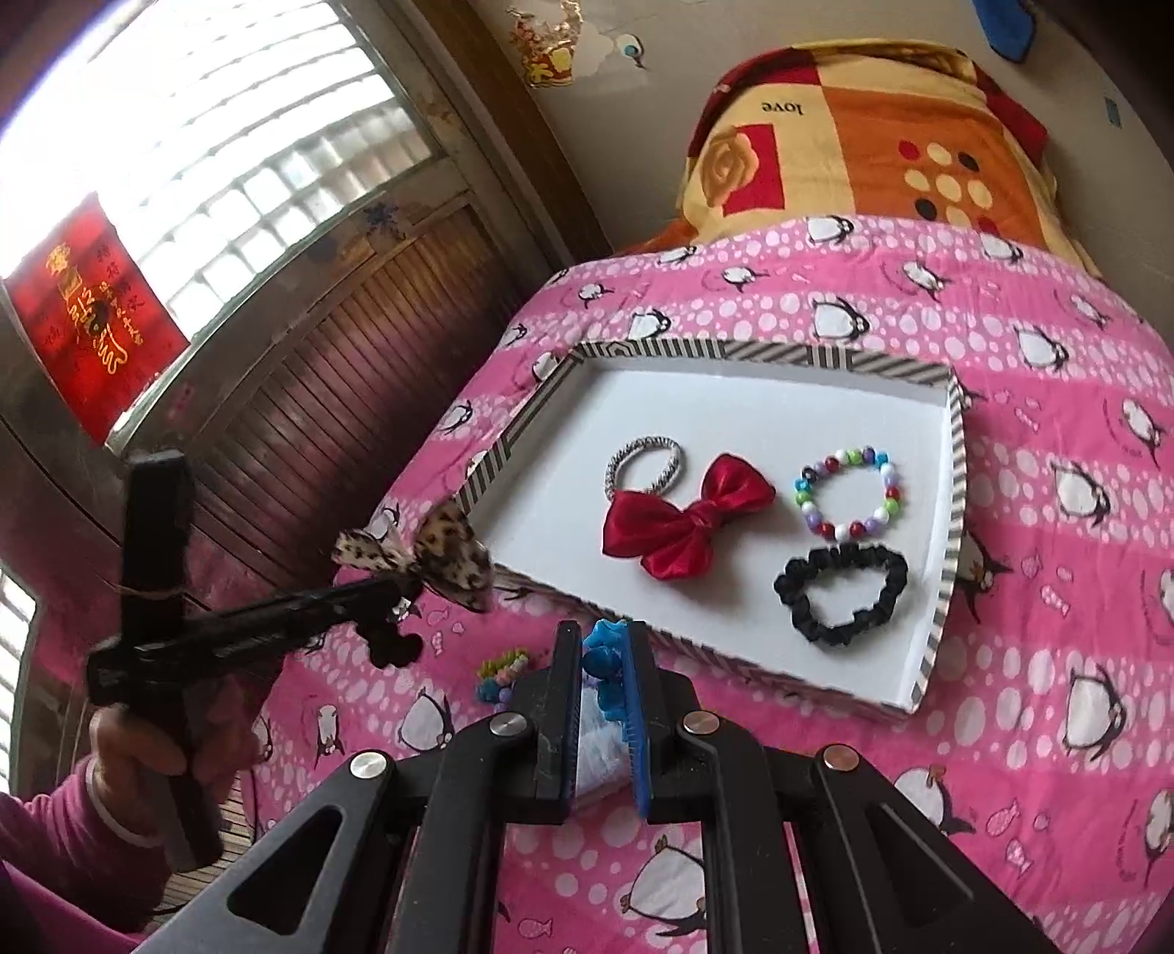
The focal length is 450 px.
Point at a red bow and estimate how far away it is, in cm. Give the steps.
Location: (642, 525)
Opposite edges: (603, 552), (774, 492)
Apparent span = sqrt((774 - 603)**2 + (552 - 492)**2) = 181 px
Physical span ~ 10.6 cm
Depth = focal length * physical span / apparent span = 450 * 10.6 / 181 = 26.4 cm
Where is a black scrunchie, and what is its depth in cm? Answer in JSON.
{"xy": [837, 558], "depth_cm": 21.8}
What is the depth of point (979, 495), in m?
0.203
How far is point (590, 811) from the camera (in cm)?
20.3
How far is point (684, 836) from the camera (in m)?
0.178
